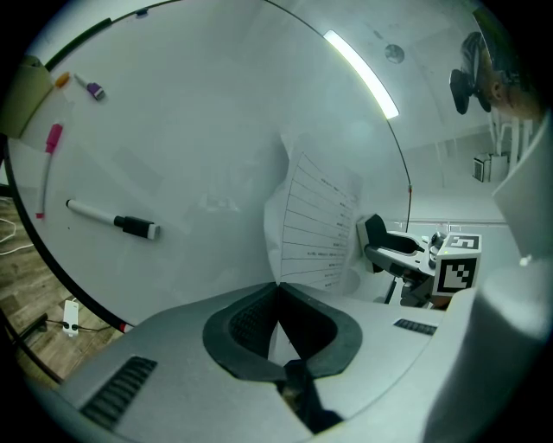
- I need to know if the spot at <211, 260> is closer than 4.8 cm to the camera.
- no
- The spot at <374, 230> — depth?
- 21.6 cm
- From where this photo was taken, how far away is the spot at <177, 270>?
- 10.2 cm
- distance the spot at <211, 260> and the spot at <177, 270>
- 3.4 cm
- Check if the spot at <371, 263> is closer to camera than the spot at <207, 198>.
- no
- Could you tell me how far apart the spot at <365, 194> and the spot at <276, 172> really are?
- 21.2 cm
